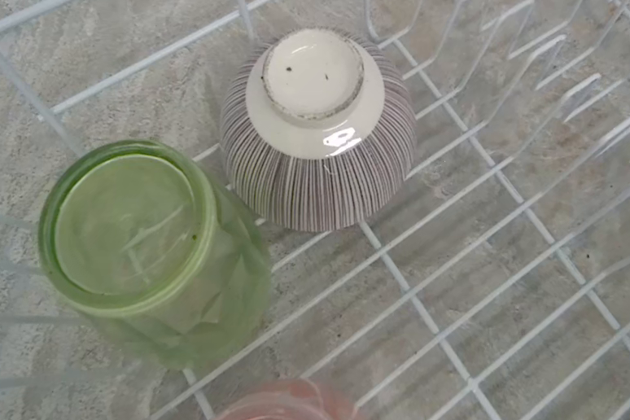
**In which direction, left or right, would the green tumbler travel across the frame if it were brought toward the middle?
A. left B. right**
B

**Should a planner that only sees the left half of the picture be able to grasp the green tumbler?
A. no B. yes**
B

